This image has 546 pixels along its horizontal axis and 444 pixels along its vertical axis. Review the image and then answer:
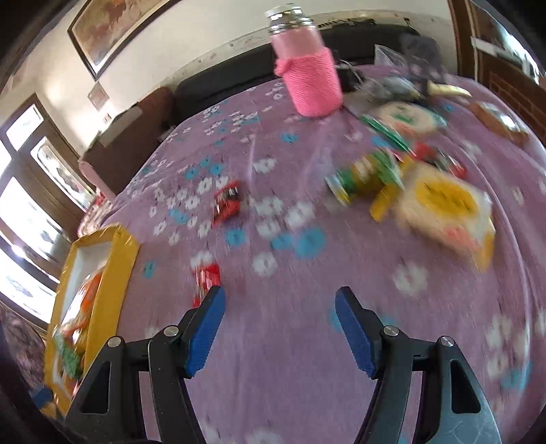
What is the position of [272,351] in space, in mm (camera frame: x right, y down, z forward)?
(-4, 81, 130)

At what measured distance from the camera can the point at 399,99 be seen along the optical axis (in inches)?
8.74

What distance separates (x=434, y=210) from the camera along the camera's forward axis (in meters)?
0.122

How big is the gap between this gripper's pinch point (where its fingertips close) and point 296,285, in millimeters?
25

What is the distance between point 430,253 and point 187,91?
170.1cm

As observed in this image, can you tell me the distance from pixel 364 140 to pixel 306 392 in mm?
246

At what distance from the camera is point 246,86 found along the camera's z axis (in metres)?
1.112

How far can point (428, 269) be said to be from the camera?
121mm

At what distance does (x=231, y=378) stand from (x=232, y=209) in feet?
0.504

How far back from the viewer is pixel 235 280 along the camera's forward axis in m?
0.171

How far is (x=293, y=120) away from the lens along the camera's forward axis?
29.5 cm

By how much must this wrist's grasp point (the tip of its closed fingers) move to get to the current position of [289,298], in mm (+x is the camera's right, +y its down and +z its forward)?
(7, 10, 19)

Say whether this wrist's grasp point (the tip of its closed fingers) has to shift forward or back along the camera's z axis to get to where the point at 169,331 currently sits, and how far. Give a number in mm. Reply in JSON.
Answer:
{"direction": "back", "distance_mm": 59}

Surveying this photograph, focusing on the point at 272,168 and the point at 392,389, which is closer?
the point at 392,389

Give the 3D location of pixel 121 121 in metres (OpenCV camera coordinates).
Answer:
(-1.057, -0.763, 0.960)

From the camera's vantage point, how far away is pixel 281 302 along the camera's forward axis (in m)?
0.149

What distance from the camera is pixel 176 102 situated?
1.239 m

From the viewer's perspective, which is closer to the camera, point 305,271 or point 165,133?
point 305,271

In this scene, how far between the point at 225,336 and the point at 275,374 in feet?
0.163

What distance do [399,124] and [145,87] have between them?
214.7 centimetres

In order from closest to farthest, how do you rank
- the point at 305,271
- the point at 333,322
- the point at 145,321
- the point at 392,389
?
the point at 392,389 < the point at 333,322 < the point at 305,271 < the point at 145,321

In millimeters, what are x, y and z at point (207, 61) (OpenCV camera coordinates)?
(-541, -1327, 1128)

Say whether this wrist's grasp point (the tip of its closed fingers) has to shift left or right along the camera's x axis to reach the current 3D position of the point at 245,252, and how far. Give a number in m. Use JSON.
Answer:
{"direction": "left", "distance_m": 0.031}

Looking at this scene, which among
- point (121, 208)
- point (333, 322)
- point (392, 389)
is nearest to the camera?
point (392, 389)

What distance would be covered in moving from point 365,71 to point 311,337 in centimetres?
47.1

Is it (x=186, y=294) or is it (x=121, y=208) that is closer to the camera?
(x=186, y=294)

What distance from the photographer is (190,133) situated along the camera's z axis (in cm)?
45.0
